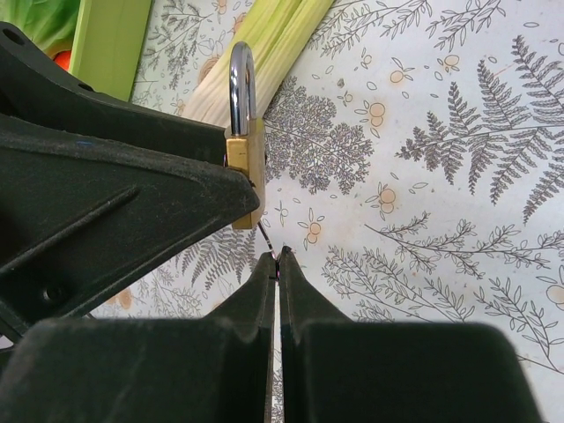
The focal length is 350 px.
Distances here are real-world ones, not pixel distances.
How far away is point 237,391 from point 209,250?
0.298m

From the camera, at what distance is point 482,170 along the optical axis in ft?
0.651

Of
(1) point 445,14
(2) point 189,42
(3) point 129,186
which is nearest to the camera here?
(3) point 129,186

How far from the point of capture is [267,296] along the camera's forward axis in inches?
3.77

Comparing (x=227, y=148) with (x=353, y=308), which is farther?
(x=353, y=308)

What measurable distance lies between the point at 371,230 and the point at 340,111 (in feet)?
0.294

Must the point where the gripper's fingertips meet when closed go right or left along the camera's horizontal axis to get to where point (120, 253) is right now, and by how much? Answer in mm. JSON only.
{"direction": "left", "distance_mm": 50}

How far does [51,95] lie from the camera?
0.436 ft

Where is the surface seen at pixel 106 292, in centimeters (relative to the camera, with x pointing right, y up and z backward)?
(-5.7, -2.5, -11.2)

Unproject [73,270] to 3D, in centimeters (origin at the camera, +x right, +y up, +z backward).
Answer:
(-6.8, -1.8, -11.2)

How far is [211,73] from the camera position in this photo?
0.917 ft

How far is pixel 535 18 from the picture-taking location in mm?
184

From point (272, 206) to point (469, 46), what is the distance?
17.4 centimetres

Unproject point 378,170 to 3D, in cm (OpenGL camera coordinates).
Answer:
(6.5, 3.1, -23.6)

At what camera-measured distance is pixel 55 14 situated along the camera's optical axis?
35.3 centimetres

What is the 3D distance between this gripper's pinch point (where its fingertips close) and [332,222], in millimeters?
115

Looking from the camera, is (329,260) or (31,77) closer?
(31,77)

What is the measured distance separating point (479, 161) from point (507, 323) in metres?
0.092

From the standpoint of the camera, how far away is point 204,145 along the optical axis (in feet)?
0.459

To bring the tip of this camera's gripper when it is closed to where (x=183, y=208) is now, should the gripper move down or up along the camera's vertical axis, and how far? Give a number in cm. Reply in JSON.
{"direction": "up", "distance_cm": 2.1}

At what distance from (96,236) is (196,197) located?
3.4cm

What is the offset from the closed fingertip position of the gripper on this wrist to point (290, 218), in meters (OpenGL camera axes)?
(0.008, 0.017, -0.130)

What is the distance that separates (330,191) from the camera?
10.16 inches

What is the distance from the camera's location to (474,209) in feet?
0.658

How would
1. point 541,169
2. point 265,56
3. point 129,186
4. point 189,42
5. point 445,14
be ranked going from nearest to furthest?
point 129,186 → point 541,169 → point 445,14 → point 265,56 → point 189,42

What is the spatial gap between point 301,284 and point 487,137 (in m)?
0.159

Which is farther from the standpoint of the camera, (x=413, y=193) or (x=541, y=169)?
(x=413, y=193)
